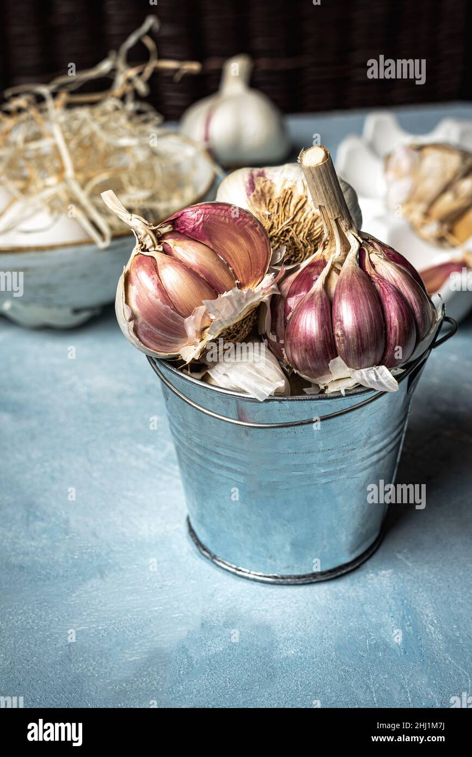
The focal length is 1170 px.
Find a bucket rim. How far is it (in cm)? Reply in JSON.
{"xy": [312, 397], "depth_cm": 37.2}
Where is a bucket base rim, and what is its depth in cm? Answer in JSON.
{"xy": [285, 578], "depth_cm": 43.2}
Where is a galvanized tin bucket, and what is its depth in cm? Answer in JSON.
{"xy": [287, 473], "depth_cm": 40.0}
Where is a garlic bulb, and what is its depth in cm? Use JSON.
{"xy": [347, 299], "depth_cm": 36.7}
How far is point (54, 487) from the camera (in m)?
0.48
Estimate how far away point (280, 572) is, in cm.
43.2
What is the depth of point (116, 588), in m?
0.43
